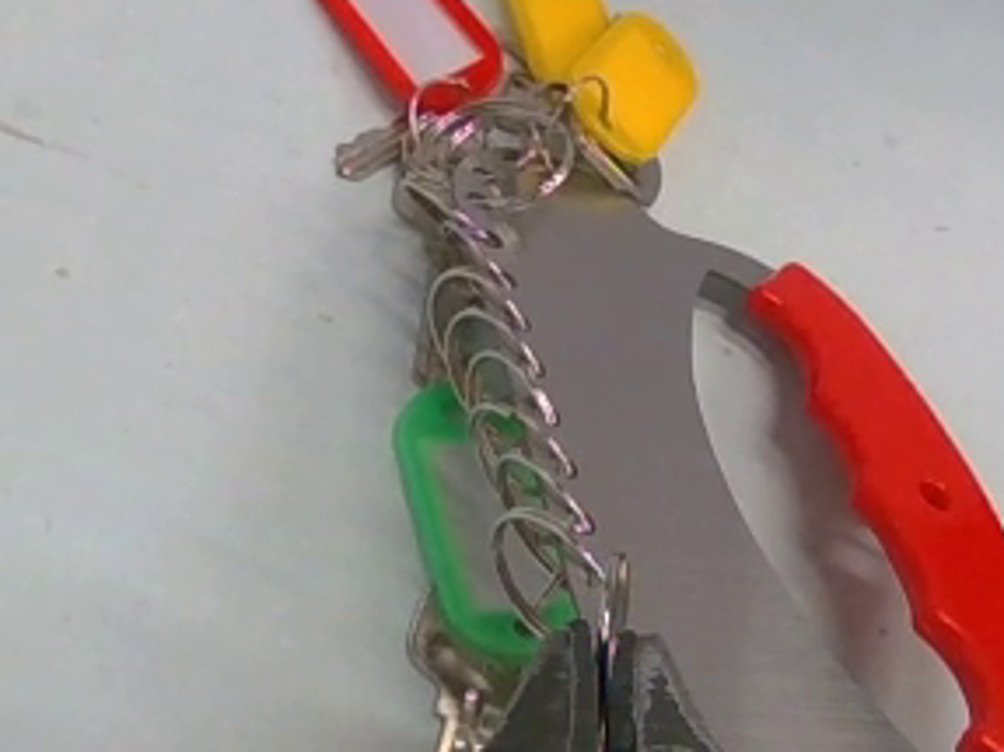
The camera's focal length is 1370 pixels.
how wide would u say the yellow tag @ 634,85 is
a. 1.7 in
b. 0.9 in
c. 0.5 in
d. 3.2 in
b

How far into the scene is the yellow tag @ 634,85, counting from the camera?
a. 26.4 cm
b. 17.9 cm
a

